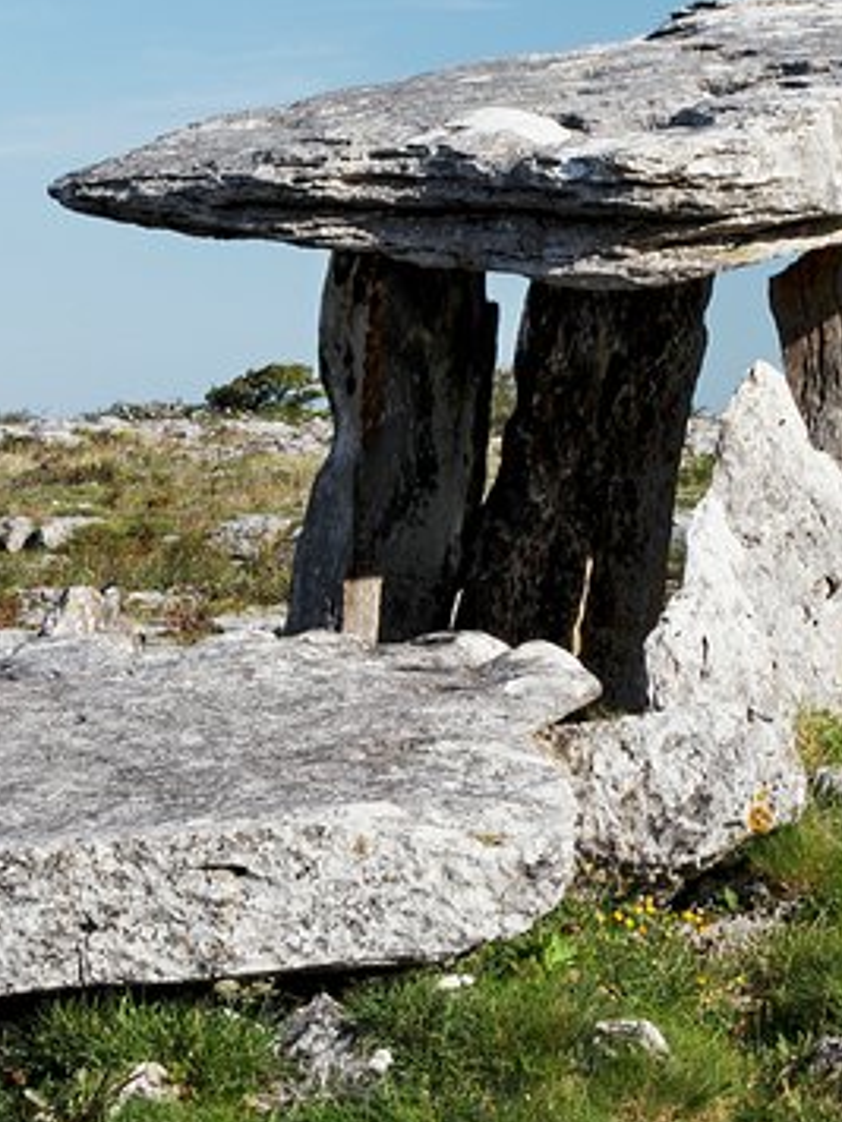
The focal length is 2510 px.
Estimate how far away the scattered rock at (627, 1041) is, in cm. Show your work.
Opposite edges: (592, 1032), (670, 1045)
Real span: about 26.6 cm
Apparent span = sqrt((670 - 592)^2 + (1045 - 1032)^2) = 79 px
Depth = focal length * real span / apparent span = 2510 * 26.6 / 79 = 845.1 cm
